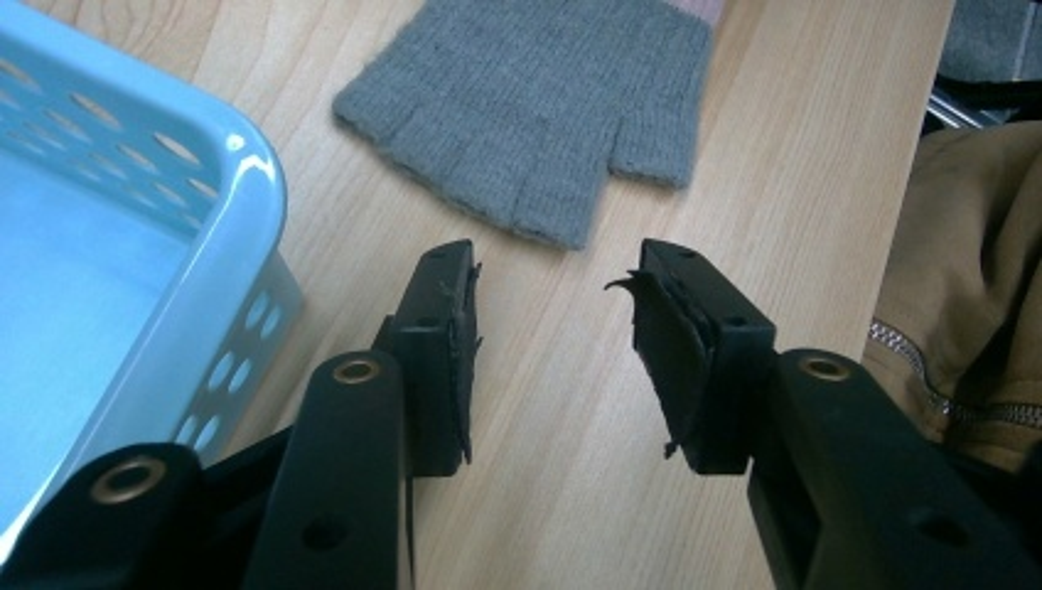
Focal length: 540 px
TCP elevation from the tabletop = 62 millimetres
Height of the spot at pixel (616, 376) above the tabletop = 0 millimetres
